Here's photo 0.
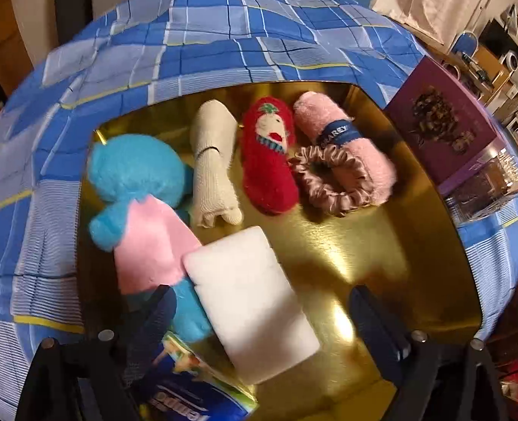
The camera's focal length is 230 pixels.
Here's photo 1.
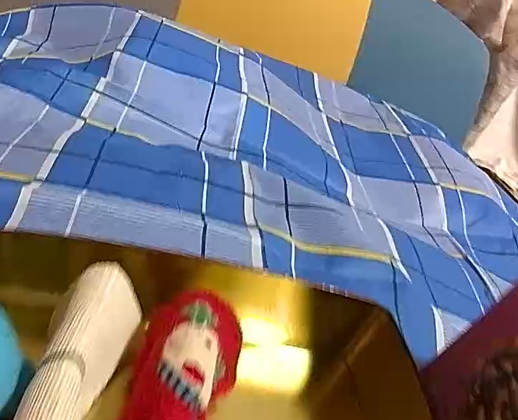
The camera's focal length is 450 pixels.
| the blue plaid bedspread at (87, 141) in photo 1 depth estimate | 15.3 inches |
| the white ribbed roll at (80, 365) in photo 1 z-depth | 5.7 inches |
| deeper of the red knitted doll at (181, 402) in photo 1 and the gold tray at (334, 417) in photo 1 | the gold tray |
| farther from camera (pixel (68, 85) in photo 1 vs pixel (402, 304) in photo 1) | pixel (68, 85) in photo 1 |
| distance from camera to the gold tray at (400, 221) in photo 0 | 7.9 inches |
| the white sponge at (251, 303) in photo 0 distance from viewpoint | 5.3 inches |
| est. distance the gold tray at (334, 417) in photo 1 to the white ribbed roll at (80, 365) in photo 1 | 6.1 inches |
